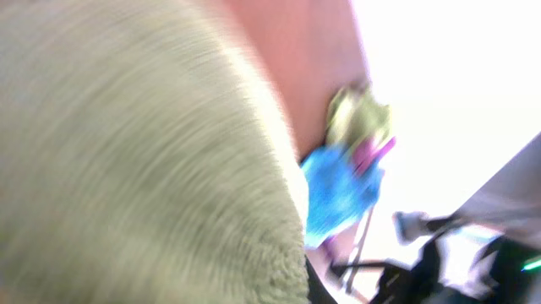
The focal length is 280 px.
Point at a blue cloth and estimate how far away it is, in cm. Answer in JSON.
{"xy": [344, 192], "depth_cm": 47.6}
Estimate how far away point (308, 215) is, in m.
0.428
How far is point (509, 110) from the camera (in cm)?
60.1
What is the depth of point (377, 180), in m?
0.588
